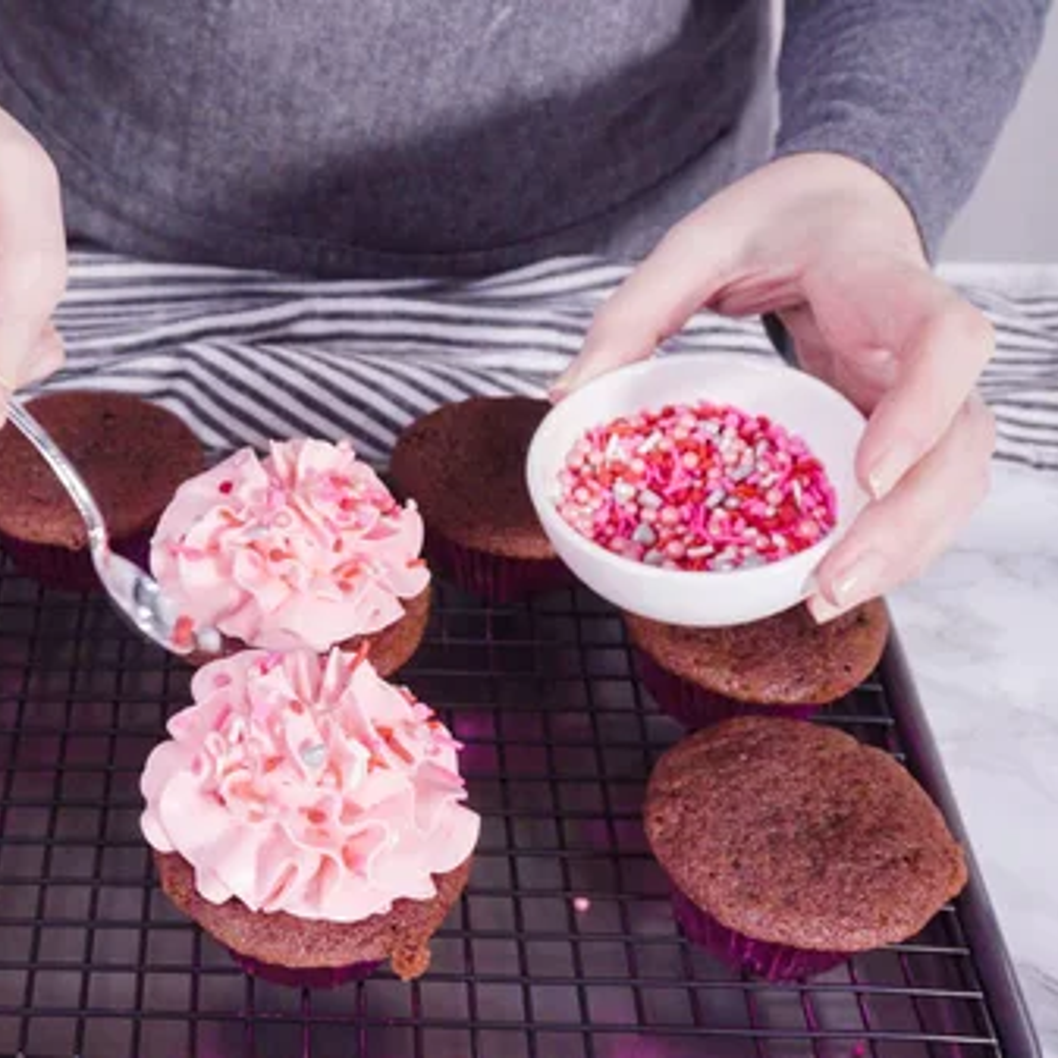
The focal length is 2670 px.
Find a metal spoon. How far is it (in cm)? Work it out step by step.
Pixel: (111, 566)
Endpoints: (7, 403), (186, 651)
Size in the image = √((186 − 7)² + (651 − 403)²) = 306 px
Actual size ≈ 7.1 cm
Depth = focal length × actual size / size in the image = 2670 × 7.1 / 306 = 62.0 cm
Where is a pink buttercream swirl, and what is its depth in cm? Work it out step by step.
Pixel: (309, 789)
Endpoints: (152, 751), (478, 827)
Size in the image = √((478 − 152)² + (827 − 751)²) = 335 px
Actual size ≈ 6.9 cm
Depth = focal length × actual size / size in the image = 2670 × 6.9 / 335 = 55.0 cm
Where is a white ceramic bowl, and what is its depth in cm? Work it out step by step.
Pixel: (676, 387)
Endpoints: (547, 532), (861, 425)
Size in the image = √((861 − 547)² + (532 − 425)²) = 332 px
Actual size ≈ 7.6 cm
Depth = focal length × actual size / size in the image = 2670 × 7.6 / 332 = 61.1 cm
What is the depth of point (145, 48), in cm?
67.8
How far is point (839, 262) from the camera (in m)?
0.595
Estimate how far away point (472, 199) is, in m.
0.702
